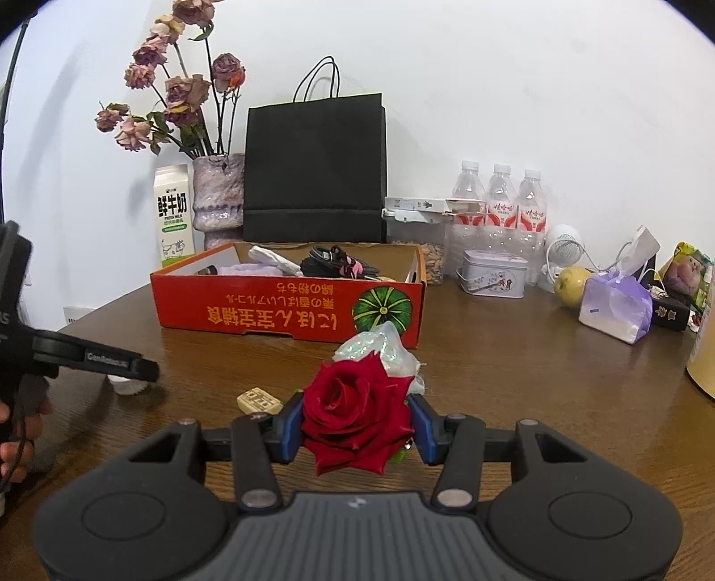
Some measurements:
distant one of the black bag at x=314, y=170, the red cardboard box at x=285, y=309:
the black bag
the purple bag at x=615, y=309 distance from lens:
356 mm
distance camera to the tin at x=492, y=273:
497 mm
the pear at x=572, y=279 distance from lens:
438 mm
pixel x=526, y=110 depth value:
493 mm
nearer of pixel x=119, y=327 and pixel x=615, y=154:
pixel x=119, y=327
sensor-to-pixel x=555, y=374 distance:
288 mm
